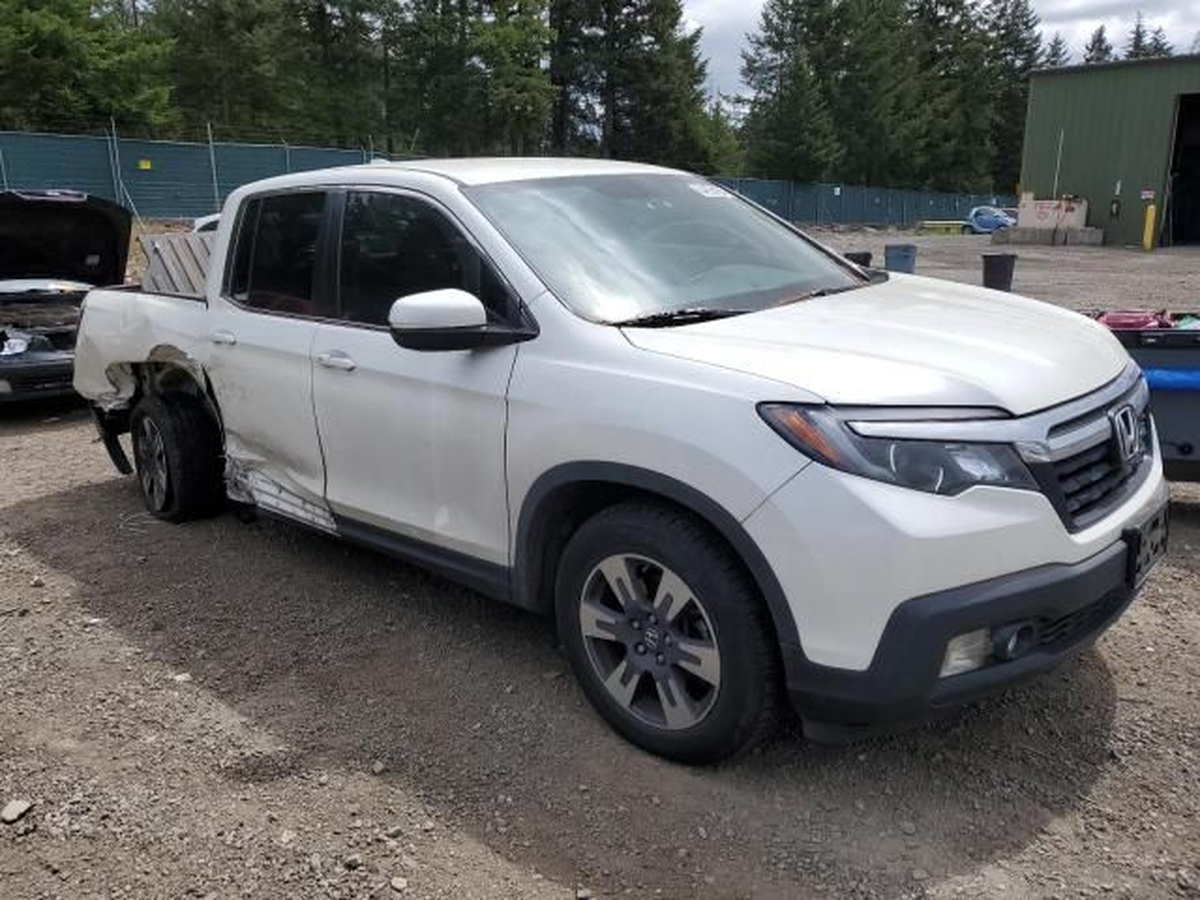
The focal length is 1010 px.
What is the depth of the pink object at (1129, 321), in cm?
491.0
